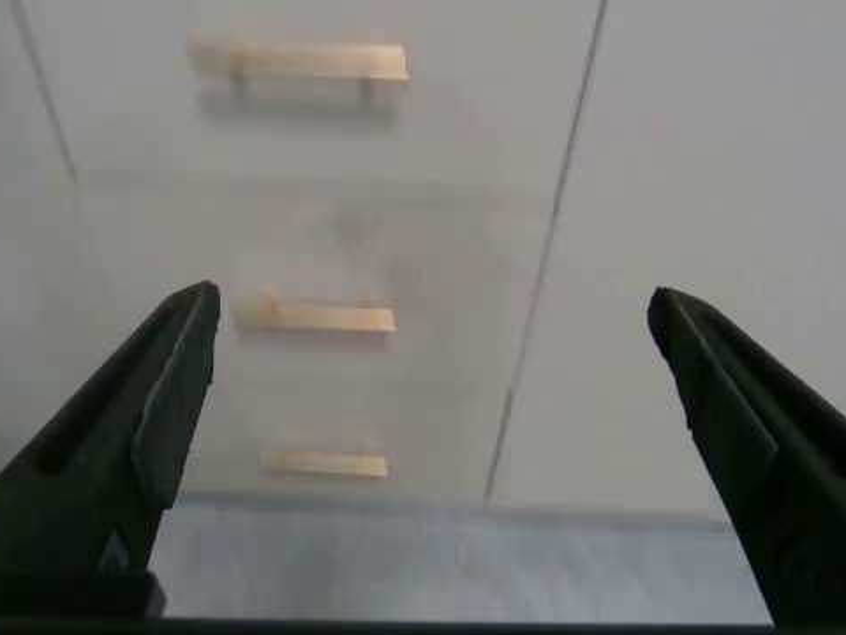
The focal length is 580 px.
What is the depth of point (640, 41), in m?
0.403
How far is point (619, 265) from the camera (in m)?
0.526
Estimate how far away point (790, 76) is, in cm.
41.7
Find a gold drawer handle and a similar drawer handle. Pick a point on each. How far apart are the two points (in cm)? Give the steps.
Gold drawer handle: pixel (286, 461), depth: about 71.1 cm
Similar drawer handle: pixel (267, 314), depth: about 56.2 cm
Difference in the image plane: about 17.9 cm
Depth difference = 71.1 - 56.2 = 14.9 cm
Straight-line distance = sqrt(difference in the image plane^2 + depth difference^2) = sqrt(17.9^2 + 14.9^2) = 23.3 cm
